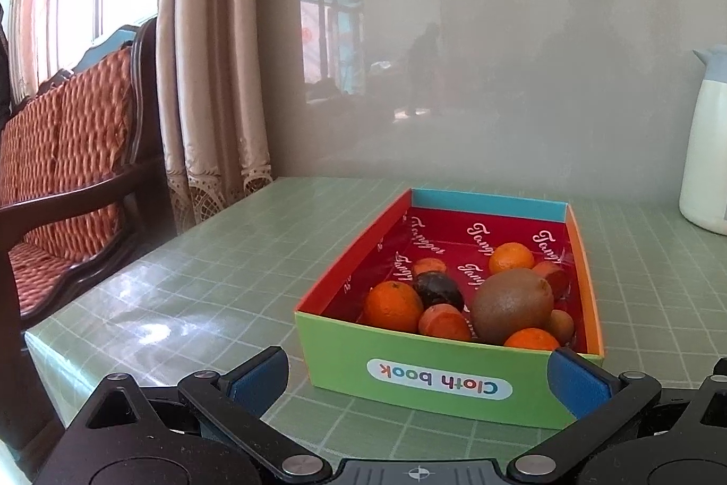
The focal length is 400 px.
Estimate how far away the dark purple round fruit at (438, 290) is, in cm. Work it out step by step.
Real span ≈ 3.2 cm
Edges: (415, 289), (460, 292)
Span in pixels = √((460 − 415)² + (292 − 289)²) = 45 px
Distance = focal length × real span ÷ span in pixels = 400 × 3.2 ÷ 45 = 28.4 cm
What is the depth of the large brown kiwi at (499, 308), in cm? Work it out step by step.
Real span ≈ 5.7 cm
Edges: (471, 321), (550, 286)
Span in pixels = √((550 − 471)² + (321 − 286)²) = 86 px
Distance = focal length × real span ÷ span in pixels = 400 × 5.7 ÷ 86 = 26.5 cm
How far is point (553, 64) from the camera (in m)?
0.538
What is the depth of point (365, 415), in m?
0.215
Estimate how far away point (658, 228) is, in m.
0.464
